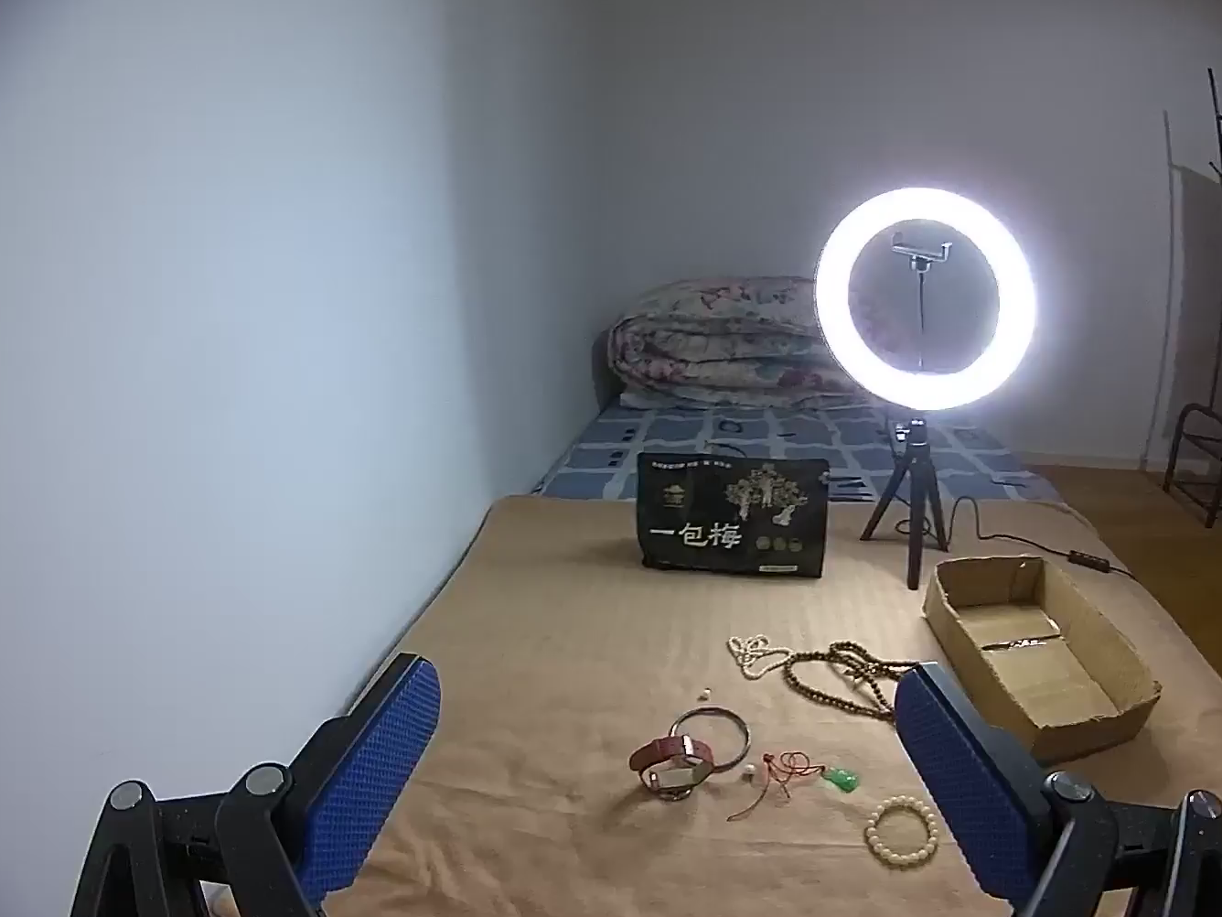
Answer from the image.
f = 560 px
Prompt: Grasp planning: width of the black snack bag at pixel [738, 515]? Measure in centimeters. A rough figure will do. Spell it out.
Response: Fourteen centimetres.

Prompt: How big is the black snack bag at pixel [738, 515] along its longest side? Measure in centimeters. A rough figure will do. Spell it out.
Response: Twenty-three centimetres.

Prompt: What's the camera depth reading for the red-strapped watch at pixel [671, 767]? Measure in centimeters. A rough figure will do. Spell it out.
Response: Forty-two centimetres.

